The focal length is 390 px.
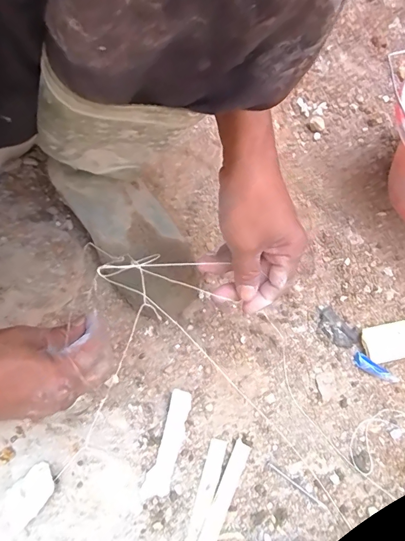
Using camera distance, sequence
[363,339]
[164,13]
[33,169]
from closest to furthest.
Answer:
[164,13] < [363,339] < [33,169]

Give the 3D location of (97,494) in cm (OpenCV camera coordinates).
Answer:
(-10.4, 22.2, 38.2)

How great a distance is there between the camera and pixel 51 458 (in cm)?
39.2

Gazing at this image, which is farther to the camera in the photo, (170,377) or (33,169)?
(33,169)

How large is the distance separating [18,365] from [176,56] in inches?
8.87

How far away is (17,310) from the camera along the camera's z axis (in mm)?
438

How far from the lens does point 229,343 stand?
45.7 cm

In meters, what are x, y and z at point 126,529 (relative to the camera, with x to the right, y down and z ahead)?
(-0.074, 0.253, 0.376)

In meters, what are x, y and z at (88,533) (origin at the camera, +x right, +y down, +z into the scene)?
(-0.109, 0.253, 0.371)

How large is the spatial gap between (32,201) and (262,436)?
1.308 ft

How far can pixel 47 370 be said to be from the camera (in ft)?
0.910

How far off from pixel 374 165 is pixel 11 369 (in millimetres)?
539

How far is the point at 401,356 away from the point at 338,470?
15.1cm

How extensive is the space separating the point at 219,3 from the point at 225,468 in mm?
401

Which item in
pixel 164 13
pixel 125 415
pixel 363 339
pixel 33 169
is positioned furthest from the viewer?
pixel 33 169

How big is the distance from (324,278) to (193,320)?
0.181m

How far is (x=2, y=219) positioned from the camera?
474 mm

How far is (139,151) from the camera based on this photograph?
29.8 cm

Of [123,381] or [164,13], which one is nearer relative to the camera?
[164,13]

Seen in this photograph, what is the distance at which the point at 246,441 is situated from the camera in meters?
0.413

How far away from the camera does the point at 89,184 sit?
0.387 metres

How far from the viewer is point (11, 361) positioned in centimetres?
27.4
